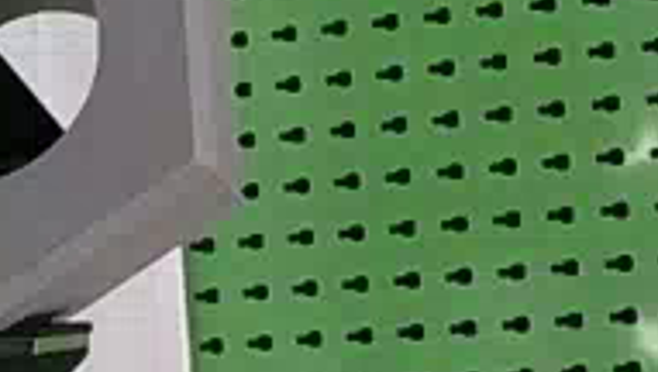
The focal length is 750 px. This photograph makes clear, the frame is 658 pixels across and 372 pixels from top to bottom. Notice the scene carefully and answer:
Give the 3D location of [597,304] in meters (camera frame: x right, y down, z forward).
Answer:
(0.247, 0.109, 0.660)

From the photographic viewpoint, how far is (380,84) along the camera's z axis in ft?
2.363

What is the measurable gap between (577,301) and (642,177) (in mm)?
128

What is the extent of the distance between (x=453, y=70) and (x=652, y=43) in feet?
0.604

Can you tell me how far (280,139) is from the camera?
738mm

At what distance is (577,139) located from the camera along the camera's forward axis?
67.8 centimetres

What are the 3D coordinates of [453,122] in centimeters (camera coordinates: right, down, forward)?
(12.0, -6.0, 71.6)

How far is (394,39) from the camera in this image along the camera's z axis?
72.2 centimetres

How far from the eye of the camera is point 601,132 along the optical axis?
0.675 m

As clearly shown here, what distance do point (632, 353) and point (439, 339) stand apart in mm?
177

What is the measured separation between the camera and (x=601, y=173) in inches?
26.41

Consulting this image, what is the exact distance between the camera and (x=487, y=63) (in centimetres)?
71.1

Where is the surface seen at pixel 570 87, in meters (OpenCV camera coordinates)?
(0.224, -0.091, 0.685)

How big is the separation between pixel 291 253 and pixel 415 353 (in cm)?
15.3

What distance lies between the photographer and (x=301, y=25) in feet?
2.431

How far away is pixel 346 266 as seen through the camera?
71.0cm

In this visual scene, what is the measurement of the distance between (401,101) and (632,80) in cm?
21.3

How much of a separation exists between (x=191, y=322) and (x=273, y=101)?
0.755 feet
